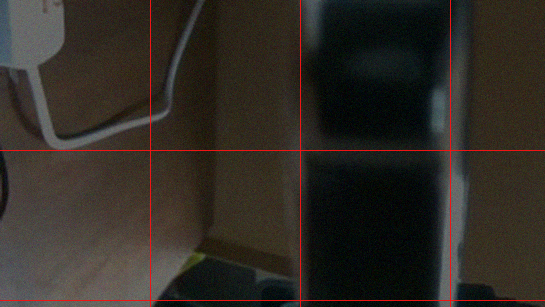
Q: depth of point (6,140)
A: 54.2 centimetres
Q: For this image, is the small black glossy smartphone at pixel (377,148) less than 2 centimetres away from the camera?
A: no
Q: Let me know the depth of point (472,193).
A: 83.7 centimetres
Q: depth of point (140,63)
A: 71.5 centimetres
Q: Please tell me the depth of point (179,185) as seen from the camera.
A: 88.3 centimetres
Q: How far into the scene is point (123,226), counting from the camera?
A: 75.3 centimetres
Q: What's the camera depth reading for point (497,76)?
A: 76.1 centimetres
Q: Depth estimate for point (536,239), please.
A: 82.4 centimetres
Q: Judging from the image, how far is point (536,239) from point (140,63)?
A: 55.5 centimetres
